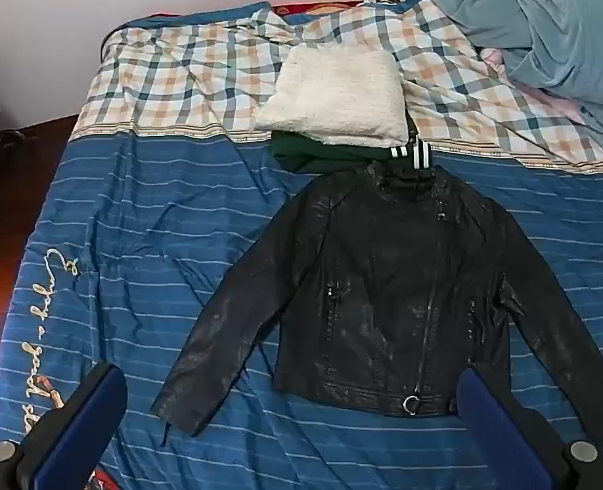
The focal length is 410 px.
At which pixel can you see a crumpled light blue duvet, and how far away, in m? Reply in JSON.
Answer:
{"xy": [596, 25], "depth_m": 0.588}

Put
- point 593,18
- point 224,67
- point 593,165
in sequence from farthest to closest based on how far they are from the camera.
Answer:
point 224,67 > point 593,165 > point 593,18

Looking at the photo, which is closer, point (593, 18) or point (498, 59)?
point (593, 18)

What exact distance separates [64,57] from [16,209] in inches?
26.46

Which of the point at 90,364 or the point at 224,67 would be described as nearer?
the point at 90,364

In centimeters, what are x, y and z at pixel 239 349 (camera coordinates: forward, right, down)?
(62.4, -9.9, 16.8)

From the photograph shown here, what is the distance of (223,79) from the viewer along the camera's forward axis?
98.0cm

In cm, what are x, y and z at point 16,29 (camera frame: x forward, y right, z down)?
(111.5, -111.2, -84.9)

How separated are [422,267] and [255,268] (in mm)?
291

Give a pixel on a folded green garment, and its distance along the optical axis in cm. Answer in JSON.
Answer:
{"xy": [307, 154], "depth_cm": 79.3}

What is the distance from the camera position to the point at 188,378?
610mm

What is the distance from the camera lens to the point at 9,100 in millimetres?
1412

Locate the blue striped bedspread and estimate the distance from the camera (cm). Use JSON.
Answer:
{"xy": [156, 249], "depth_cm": 75.8}

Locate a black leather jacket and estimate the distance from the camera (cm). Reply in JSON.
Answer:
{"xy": [385, 288], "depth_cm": 66.7}

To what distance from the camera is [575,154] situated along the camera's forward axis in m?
0.778

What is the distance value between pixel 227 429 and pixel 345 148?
0.558m

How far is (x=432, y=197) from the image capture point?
738mm

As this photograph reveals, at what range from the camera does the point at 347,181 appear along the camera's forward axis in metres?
0.780

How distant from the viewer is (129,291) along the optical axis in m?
0.715

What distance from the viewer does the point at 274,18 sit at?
106.9 cm

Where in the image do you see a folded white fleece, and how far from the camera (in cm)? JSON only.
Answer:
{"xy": [336, 98], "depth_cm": 73.1}

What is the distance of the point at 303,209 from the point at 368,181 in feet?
0.461
